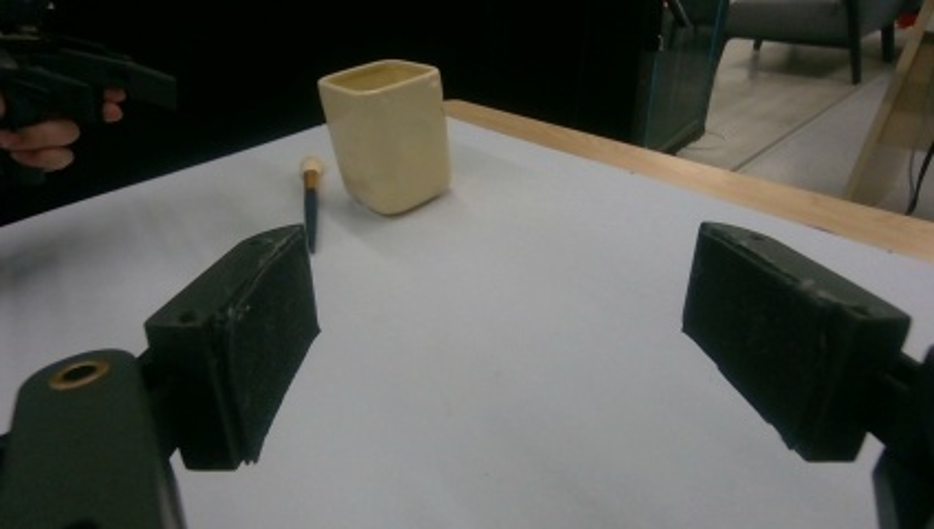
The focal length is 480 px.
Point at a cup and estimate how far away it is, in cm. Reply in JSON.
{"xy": [379, 95], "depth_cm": 35.9}
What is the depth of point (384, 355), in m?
0.288
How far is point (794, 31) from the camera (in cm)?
277.6
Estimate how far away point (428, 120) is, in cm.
39.3
